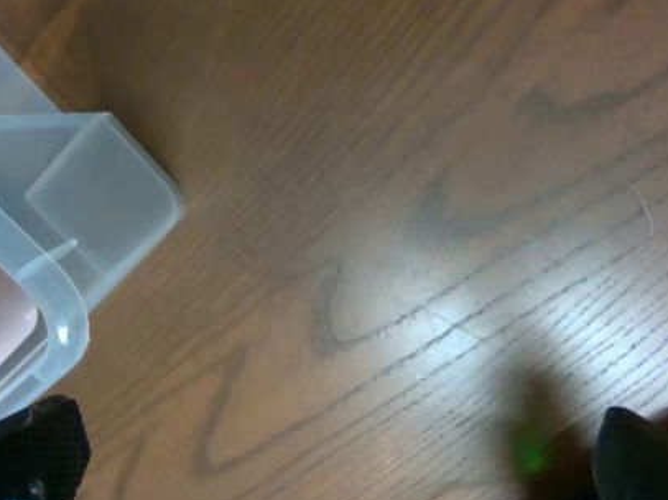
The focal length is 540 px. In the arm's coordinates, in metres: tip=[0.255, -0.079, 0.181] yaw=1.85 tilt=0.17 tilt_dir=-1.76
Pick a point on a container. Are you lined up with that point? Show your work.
Container: pixel (46, 173)
Going straight down, the gripper lands at: (390, 191)
Offset right in the image ≈ -0.193 m
Offset up in the image ≈ 0.002 m
Image right, in the arm's axes = (cos(yaw), sin(yaw)) = (cos(1.85), sin(1.85)) = (-0.276, 0.961)
Image up, in the arm's axes = (-sin(yaw), cos(yaw)) = (-0.961, -0.276)
Move = offset right * image right + offset up * image up = -0.193 * (-0.276, 0.961) + 0.002 * (-0.961, -0.276) = (0.051, -0.186) m
New position = tip + move = (0.255, -0.079) + (0.051, -0.186) = (0.306, -0.265) m
Distance to move = sqrt(0.051^2 + (-0.186)^2) = 0.193 m
Lined up (within 0.02 m)? 0.193 >= 0.02, so no
